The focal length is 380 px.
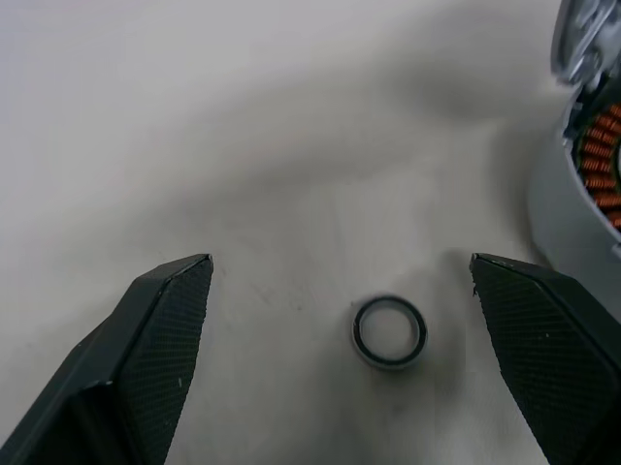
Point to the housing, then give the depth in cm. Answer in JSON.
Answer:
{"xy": [591, 184], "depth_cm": 10.0}

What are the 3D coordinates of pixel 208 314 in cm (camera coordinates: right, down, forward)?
(-2.9, 2.3, 11.1)

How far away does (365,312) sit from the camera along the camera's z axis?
0.11 meters

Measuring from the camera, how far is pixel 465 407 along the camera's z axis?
0.310ft

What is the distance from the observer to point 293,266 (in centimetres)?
11.7

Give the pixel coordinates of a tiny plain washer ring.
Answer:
(389, 332)

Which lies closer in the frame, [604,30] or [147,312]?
[147,312]

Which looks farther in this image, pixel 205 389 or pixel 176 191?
pixel 176 191

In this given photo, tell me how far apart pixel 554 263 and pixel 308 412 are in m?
0.08

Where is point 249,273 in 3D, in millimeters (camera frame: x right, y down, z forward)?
(-18, 12, 117)

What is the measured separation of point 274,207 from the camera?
0.13 metres

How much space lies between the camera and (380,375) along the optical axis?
0.328ft

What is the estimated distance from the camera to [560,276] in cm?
7.6

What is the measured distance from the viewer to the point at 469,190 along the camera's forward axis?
127 mm

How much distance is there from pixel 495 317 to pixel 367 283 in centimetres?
3.6

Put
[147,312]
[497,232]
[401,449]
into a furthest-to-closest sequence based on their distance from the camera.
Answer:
[497,232] → [401,449] → [147,312]

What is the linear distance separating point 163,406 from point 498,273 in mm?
76

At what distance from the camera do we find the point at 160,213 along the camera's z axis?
129 mm
